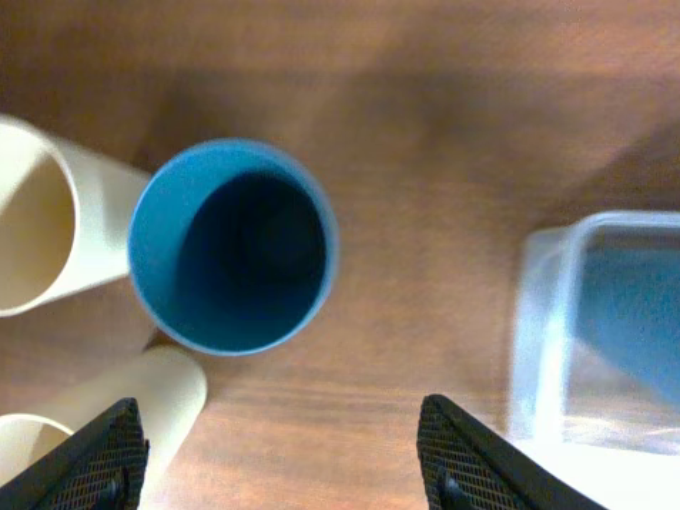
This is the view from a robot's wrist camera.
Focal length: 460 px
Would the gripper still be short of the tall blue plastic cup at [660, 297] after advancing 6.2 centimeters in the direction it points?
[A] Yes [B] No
A
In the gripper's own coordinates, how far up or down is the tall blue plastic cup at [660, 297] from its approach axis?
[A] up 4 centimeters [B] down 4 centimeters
B
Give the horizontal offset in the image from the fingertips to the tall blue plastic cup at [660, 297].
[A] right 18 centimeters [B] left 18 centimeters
A
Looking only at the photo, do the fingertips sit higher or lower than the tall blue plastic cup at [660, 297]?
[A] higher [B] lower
B
